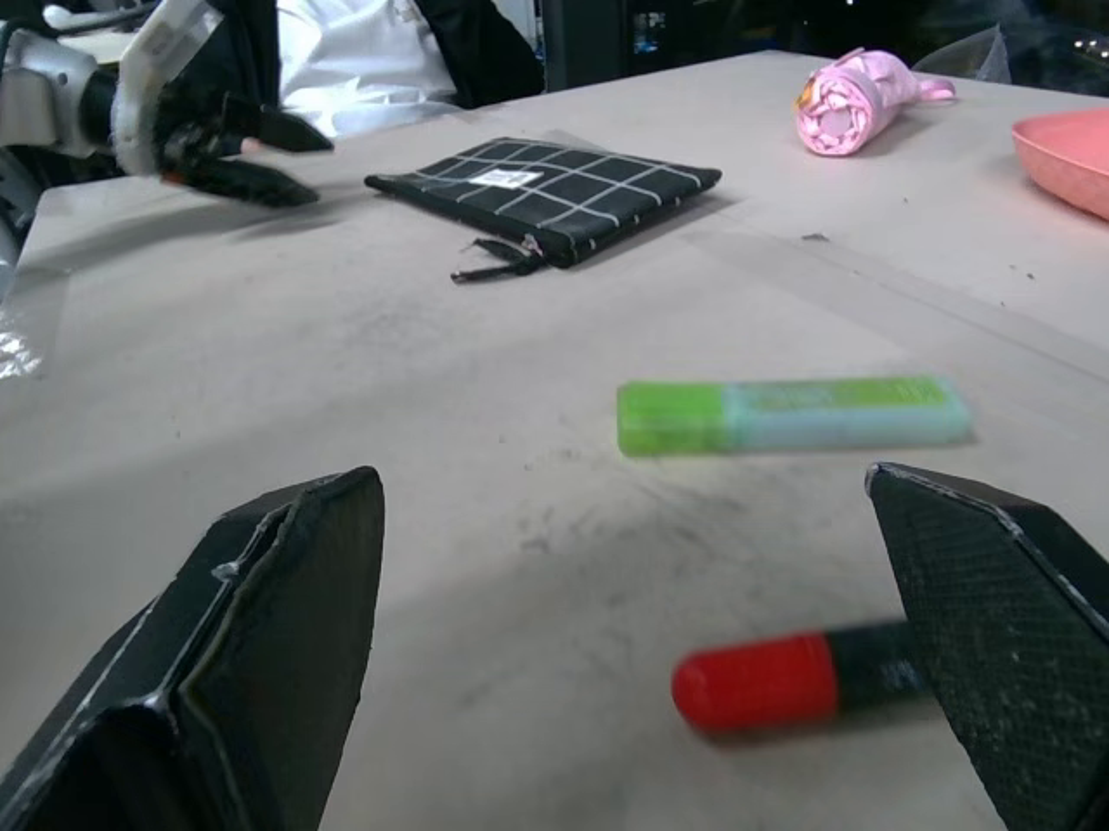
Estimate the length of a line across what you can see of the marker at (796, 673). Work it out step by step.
Real size: about 1.8 cm
Opposite edges: (790, 635), (805, 722)
Size in the image = sqrt((805 - 790)^2 + (722 - 635)^2) = 88 px
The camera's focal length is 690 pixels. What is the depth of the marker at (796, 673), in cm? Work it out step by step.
Distance = focal length * real size / size in the image = 690 * 1.8 / 88 = 14.1 cm
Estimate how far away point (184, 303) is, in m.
0.362
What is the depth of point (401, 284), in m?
0.355
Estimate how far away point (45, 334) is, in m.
0.349
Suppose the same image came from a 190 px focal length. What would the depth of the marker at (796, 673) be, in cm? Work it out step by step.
Distance = focal length * real size / size in the image = 190 * 1.8 / 88 = 3.9 cm
